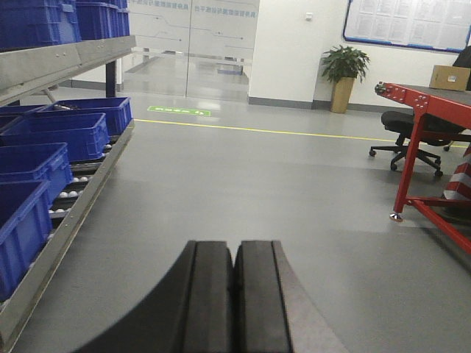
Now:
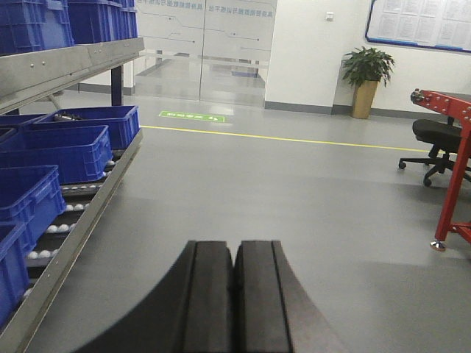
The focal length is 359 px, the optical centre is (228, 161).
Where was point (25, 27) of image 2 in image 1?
[47, 26]
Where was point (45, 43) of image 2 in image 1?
[61, 39]
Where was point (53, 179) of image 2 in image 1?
[63, 154]
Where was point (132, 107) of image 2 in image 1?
[125, 98]
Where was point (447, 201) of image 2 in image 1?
[403, 178]
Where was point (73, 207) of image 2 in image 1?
[79, 179]
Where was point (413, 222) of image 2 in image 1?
[377, 199]
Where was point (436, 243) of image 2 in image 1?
[394, 215]
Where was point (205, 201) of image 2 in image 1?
[193, 183]
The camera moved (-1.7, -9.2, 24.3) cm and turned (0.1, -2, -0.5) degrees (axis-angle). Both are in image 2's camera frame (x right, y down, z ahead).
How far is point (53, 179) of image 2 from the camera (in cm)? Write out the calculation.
Match in image 1: (63, 154)
Lens distortion: small
Without the rotation = (63, 154) rotated by (-0.1, 2, 0.5) degrees = (78, 153)
Disparity in y = 153 - 179 = -26 px
Pixels from centre = 153 - 161 = -8 px
Depth = (focal length * move down - pixels from centre * move ahead) / disparity = (359 * (-9.2) - (-8) * 24.3) / (-26) = (-3302.8 - (-194.4)) / (-26) = -3108.4 / (-26) = 119.6 cm
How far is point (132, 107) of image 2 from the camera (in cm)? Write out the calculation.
Match in image 1: (125, 98)
Lens distortion: small
Without the rotation = (125, 98) rotated by (-0.1, 2, 0.5) degrees = (139, 98)
Disparity in y = 98 - 107 = -9 px, too small to triangulate
Estimated depth ≈ 215.3 cm
